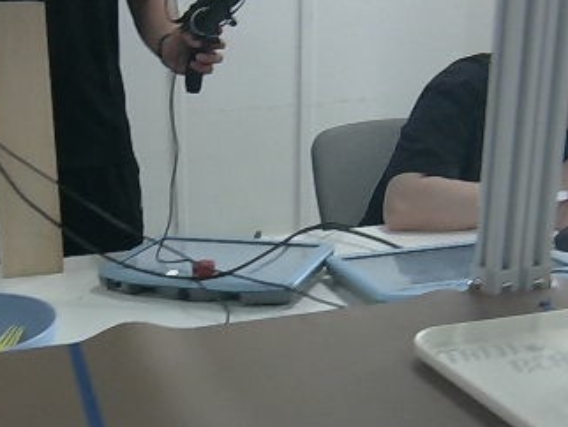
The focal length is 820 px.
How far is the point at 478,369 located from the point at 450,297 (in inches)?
6.45

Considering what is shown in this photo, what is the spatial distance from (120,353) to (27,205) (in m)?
0.631

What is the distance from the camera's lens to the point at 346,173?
6.149ft

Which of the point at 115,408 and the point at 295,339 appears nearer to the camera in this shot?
the point at 115,408

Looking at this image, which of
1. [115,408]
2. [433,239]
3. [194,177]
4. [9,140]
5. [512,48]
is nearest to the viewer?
[115,408]

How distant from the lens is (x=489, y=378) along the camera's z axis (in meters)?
0.577

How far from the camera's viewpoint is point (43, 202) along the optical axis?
119.4 centimetres

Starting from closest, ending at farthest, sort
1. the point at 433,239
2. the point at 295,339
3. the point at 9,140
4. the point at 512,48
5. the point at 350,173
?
the point at 295,339 < the point at 512,48 < the point at 9,140 < the point at 433,239 < the point at 350,173

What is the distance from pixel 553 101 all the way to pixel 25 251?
0.784 meters

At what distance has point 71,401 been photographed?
21.30 inches

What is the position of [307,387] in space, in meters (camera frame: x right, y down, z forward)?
(0.017, 0.120, 0.565)

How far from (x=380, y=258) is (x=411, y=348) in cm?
52.9

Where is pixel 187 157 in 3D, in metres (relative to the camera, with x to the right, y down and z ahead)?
(-0.307, -0.177, 2.620)

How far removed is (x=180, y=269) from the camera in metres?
1.119

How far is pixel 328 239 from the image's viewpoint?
133.6 centimetres

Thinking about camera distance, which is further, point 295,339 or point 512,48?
point 512,48

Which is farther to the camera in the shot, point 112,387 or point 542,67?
point 542,67

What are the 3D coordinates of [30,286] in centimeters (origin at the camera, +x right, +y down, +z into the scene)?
(-36.2, 10.4, 114.5)

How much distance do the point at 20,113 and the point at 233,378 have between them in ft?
2.384

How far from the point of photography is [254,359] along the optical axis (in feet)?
2.019

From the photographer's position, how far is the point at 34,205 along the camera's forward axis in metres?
1.188

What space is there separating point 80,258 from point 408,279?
53.4 cm

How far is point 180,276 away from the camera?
42.76 inches
